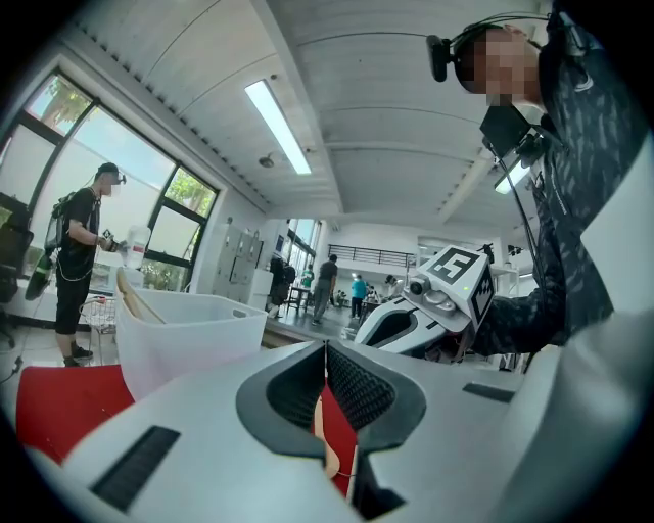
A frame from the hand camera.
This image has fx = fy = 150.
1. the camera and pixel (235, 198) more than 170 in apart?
No.
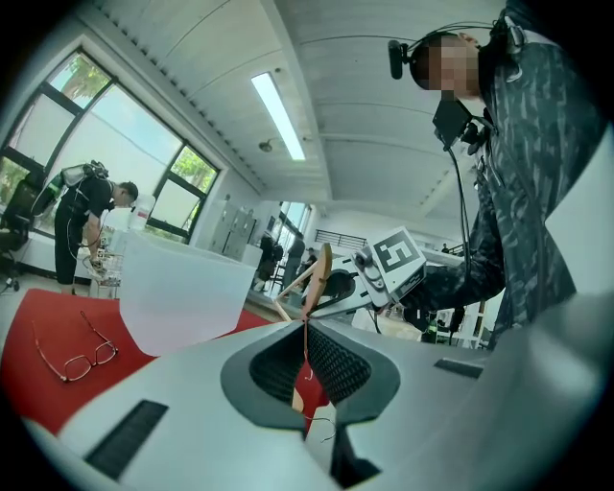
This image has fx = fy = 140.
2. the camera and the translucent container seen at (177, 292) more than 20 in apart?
No.
